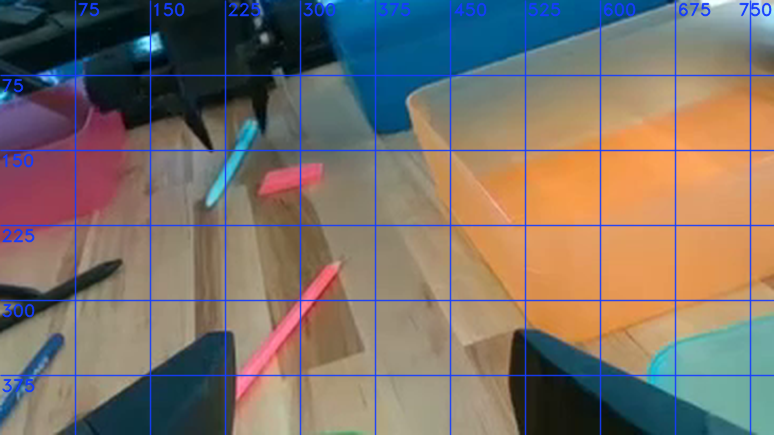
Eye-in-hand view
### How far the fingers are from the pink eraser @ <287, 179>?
Approx. 0.414 meters.

